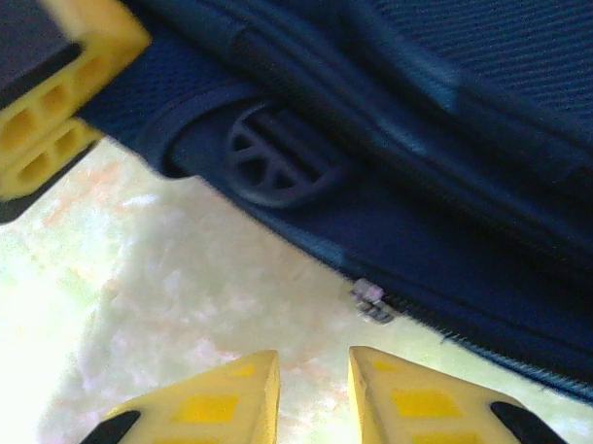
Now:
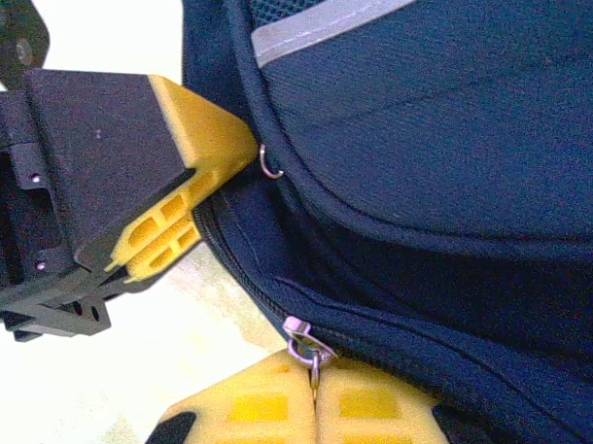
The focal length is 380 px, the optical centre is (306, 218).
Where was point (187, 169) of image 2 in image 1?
moved
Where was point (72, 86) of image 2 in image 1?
moved
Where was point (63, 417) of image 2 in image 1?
out of view
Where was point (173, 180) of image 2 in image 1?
moved
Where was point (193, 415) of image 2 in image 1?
on the gripper
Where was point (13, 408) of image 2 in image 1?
out of view
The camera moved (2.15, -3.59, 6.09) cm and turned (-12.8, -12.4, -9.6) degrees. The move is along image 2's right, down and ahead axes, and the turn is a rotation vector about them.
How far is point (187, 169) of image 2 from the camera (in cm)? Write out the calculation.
Match in image 1: it moved, so can't triangulate
Estimated depth: about 10.2 cm
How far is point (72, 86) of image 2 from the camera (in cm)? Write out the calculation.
Match in image 1: it moved, so can't triangulate
Estimated depth: about 10.5 cm
